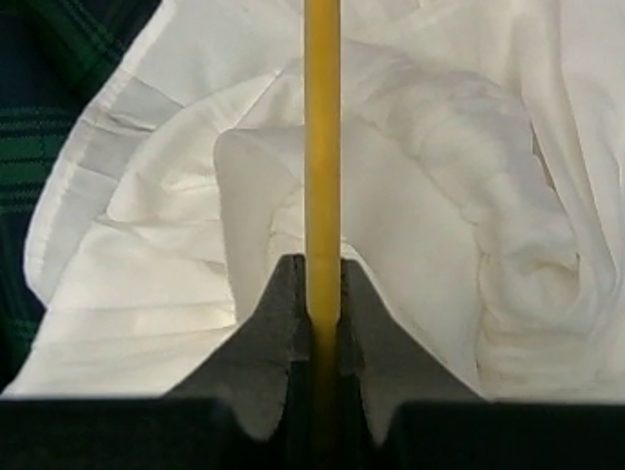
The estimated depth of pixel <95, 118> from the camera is 26 cm.
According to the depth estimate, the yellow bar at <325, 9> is 10 cm from the camera.
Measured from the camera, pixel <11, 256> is 27 cm away.
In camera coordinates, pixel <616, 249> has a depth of 20 cm.
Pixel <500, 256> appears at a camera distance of 19 cm.
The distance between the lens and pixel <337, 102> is 10 cm.
